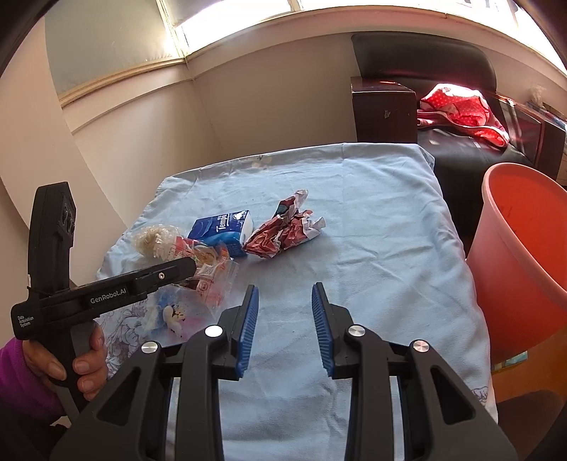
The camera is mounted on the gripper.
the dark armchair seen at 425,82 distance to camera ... 67 centimetres
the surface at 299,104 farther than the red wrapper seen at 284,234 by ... 94 centimetres
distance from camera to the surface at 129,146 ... 78 centimetres
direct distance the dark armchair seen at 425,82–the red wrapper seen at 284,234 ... 106 centimetres
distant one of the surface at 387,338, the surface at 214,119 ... the surface at 214,119
